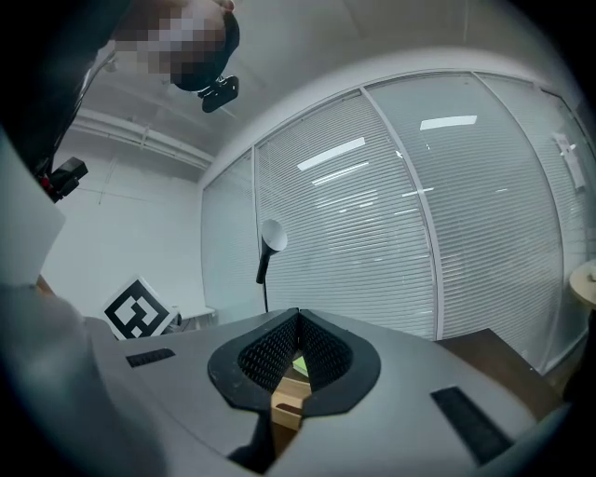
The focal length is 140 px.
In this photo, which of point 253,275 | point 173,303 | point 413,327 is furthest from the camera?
point 173,303

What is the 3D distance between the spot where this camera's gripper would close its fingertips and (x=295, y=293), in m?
0.786

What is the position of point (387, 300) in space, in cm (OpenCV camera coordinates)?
(43.1, 30.3, 58.7)

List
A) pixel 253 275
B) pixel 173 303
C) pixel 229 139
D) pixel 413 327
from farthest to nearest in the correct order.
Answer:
pixel 229 139 > pixel 173 303 > pixel 253 275 > pixel 413 327

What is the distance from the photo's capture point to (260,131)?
1.105 metres

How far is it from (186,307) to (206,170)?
1.727 m

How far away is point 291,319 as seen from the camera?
3.69 inches

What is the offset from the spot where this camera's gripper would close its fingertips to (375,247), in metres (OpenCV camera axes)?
(0.381, -0.009, 0.532)

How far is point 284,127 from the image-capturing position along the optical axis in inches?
38.28

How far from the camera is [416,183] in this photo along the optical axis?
0.540 metres

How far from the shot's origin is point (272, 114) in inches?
41.64

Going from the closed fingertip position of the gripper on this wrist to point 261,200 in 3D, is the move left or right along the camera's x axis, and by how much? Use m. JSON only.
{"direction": "left", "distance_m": 0.283}

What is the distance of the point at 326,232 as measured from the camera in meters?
0.770

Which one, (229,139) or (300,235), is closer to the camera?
(300,235)

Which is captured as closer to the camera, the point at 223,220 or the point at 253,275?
the point at 253,275

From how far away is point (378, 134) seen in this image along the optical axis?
64.1 centimetres

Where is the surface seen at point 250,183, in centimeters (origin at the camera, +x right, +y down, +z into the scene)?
(-40.7, -46.6, 110.9)

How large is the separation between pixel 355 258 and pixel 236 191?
1150 mm

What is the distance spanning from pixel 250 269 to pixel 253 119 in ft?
4.957

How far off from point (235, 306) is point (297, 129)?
60.92 inches

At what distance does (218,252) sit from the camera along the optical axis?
1.279m

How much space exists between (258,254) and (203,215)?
1.084 m

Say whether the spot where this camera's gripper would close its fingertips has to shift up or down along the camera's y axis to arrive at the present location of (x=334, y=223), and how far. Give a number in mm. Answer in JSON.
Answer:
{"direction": "up", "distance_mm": 135}

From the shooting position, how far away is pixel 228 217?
4.038ft

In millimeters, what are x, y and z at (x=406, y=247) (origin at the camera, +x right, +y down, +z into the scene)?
(502, 43, 566)

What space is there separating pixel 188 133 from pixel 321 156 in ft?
7.047

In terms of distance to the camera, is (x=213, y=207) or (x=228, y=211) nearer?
(x=228, y=211)
